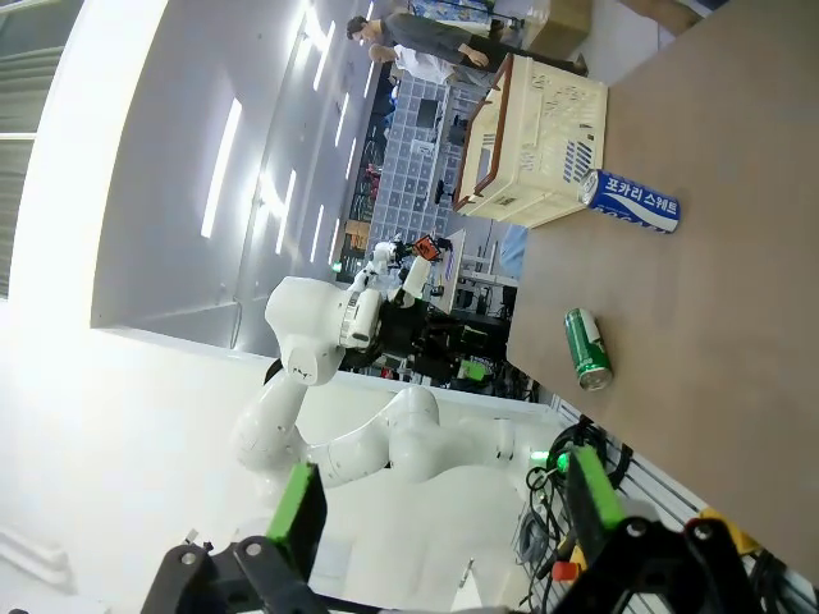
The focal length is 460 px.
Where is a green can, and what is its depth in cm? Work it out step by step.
Pixel: (589, 349)
Edges: (571, 354), (603, 343)
Apparent size = sqrt((603 - 571)^2 + (354 - 343)^2) = 34 px
Actual size: about 4.9 cm
Distance from the camera = focal length * actual size / apparent size = 460 * 4.9 / 34 = 66.3 cm
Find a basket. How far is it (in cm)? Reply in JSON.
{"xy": [538, 142], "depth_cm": 73.2}
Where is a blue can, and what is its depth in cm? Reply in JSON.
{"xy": [635, 200], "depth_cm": 48.7}
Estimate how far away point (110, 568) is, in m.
1.93
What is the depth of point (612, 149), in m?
0.71
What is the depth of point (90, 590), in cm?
194.2
